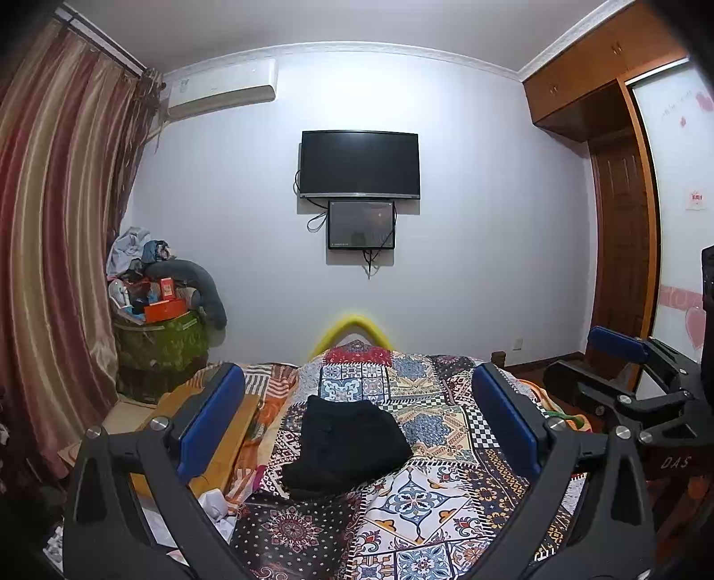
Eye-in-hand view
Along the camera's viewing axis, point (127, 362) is 118.6 cm out.
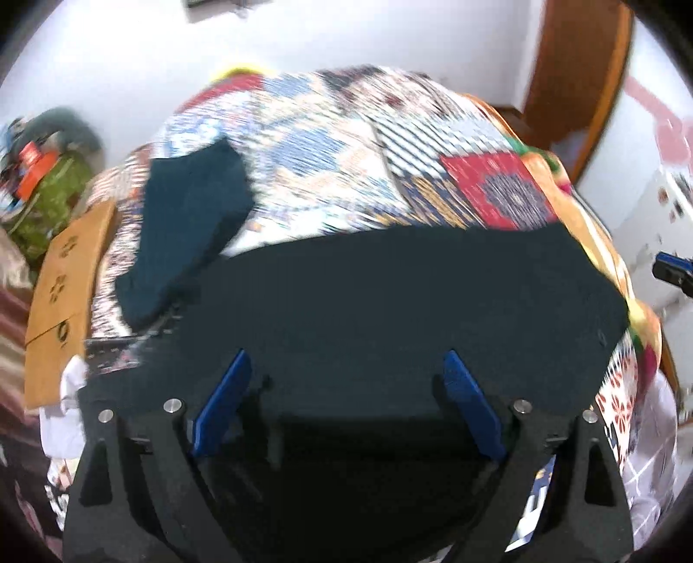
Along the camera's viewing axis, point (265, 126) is 46.9 cm out.
